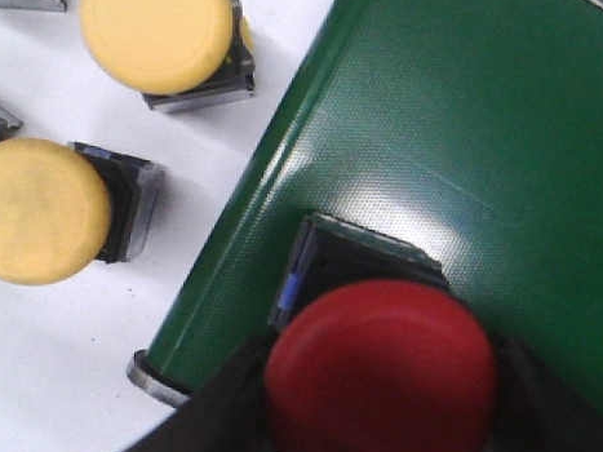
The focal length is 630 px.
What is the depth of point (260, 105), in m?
0.238
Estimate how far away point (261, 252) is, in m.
0.174
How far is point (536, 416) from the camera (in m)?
0.094
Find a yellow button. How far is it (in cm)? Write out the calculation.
Pixel: (36, 198)
Endpoints: (38, 140), (38, 283)
Apparent span = 283 - 140 = 143 px
Actual span: about 3.7 cm
Depth = focal length * actual span / apparent span = 630 * 3.7 / 143 = 16.3 cm
